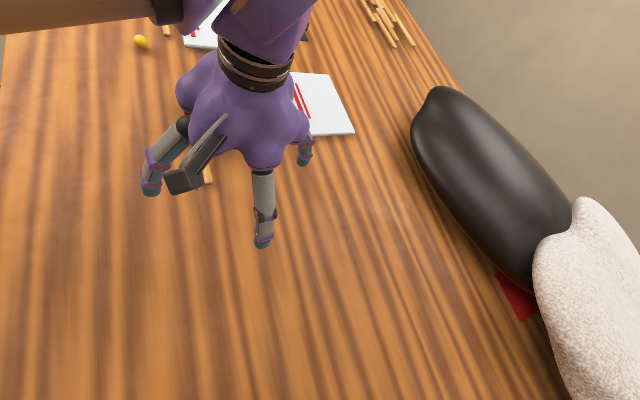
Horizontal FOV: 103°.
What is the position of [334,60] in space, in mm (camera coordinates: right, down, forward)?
(43, -411, 755)

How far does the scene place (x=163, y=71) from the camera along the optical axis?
1.725 ft

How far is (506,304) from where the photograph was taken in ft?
1.89

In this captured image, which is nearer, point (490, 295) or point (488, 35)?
point (490, 295)

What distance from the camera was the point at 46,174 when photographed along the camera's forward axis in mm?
375

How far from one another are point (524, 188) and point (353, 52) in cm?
61.1

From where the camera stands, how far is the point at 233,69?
0.649 feet

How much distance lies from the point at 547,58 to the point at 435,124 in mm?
1333

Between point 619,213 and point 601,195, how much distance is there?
10.5cm

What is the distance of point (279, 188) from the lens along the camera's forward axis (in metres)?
0.50

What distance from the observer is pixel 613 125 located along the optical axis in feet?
3.97

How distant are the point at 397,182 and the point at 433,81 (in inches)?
20.54

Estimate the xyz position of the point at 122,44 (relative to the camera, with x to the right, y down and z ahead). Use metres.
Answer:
(-0.400, -0.315, 0.520)

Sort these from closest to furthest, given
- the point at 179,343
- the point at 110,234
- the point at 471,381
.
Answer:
the point at 179,343, the point at 110,234, the point at 471,381

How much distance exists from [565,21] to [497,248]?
1526 millimetres

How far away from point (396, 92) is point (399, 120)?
0.396ft

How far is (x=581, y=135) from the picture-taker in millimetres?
1310

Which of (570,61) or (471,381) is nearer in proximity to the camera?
(471,381)

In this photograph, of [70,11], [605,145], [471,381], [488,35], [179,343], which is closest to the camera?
[70,11]

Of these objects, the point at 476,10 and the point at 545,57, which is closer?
the point at 545,57

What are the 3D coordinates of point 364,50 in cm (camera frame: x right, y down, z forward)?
(14.6, -48.9, 83.9)

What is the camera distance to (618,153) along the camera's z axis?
1.21 metres

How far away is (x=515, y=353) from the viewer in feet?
1.73
